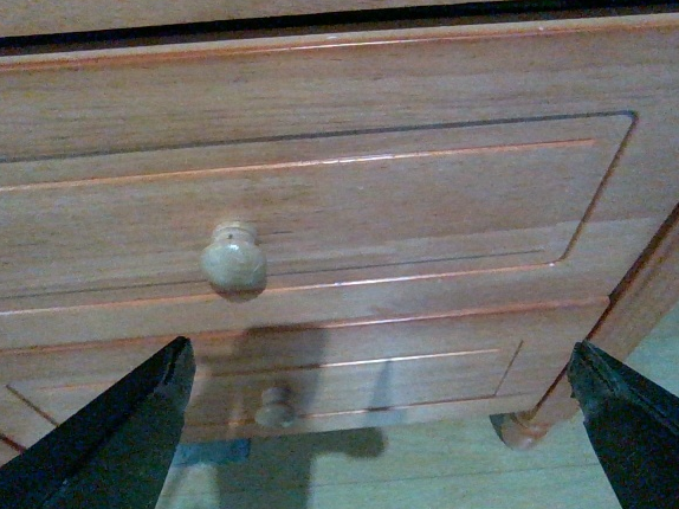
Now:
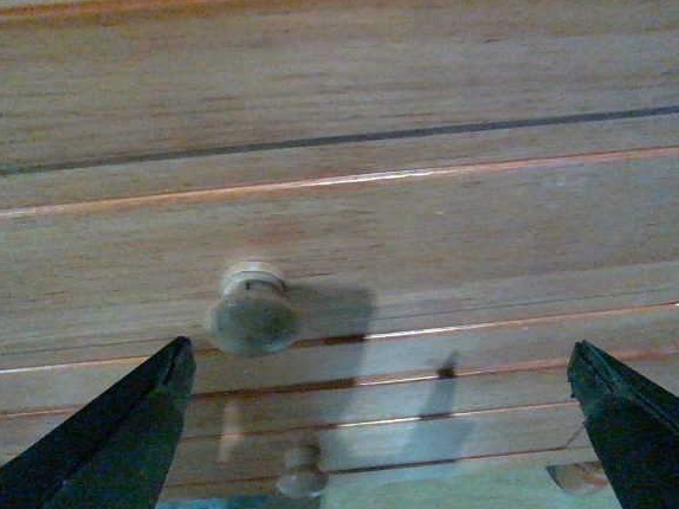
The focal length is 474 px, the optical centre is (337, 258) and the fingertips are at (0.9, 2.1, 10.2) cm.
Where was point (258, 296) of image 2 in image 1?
[238, 242]
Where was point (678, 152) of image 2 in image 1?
[516, 148]
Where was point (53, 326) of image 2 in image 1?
[91, 270]
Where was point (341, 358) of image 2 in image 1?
[303, 303]
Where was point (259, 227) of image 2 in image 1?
[238, 196]
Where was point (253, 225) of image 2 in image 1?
[234, 194]
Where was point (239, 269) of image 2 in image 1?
[224, 226]
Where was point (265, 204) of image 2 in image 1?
[242, 179]
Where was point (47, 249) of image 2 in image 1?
[93, 209]
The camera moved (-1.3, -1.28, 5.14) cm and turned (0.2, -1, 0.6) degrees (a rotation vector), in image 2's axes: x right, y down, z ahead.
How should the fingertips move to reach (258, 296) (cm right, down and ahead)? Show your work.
Same point in image 1: (238, 242)
Lens distortion: small
Corrected for the turn = (238, 242) rotated by (-0.2, 1, -0.6) degrees = (246, 245)
Shift in y = 245 - 296 = -51 px
Pixels from centre = 245 - 258 = -13 px
Depth = (focal length * move down - pixels from centre * move ahead) / shift = (474 * (-1.28) - (-13) * 5.14) / (-51) = (-606.72 - (-66.82)) / (-51) = -539.9 / (-51) = 10.6 cm
Right of the camera = (x - centre x) * depth / focal length = (258 - 337) * 10.6 / 474 = -1.8 cm
Down from the camera = (y - centre y) * depth / focal length = (296 - 258) * 10.6 / 474 = 0.8 cm
From the fingertips = (right, down, depth) - fingertips = (-1.8, 0.8, 10.6) - (0.9, 2.1, 10.2) = (-2.7, -1.3, 0.4) cm
Would the fingertips close on that exact spot? maybe
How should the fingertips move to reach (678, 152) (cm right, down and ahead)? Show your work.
Same point in image 1: (516, 148)
Lens distortion: small
Corrected for the turn = (516, 148) rotated by (-0.2, 1, -0.6) degrees = (524, 147)
Shift in x = 524 - 678 = -154 px
Pixels from centre = 524 - 337 = 187 px
Depth = (focal length * move right - pixels from centre * move ahead) / shift = (474 * (-1.3) - 187 * 5.14) / (-154) = (-616.2 - 961.18) / (-154) = -1577.38 / (-154) = 10.2 cm
Right of the camera = (x - centre x) * depth / focal length = (678 - 337) * 10.2 / 474 = 7.3 cm
Down from the camera = (y - centre y) * depth / focal length = (152 - 258) * 10.2 / 474 = -2.3 cm
From the fingertips = (right, down, depth) - fingertips = (7.3, -2.3, 10.2) - (0.9, 2.1, 10.2) = (6.4, -4.4, 0.0) cm
Would the fingertips close on that exact spot? no
